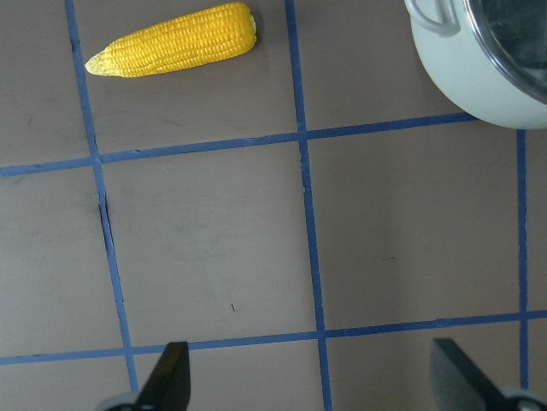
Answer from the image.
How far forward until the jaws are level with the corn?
254 mm
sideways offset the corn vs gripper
Left by 112 mm
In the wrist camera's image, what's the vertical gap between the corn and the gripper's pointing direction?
Up by 194 mm
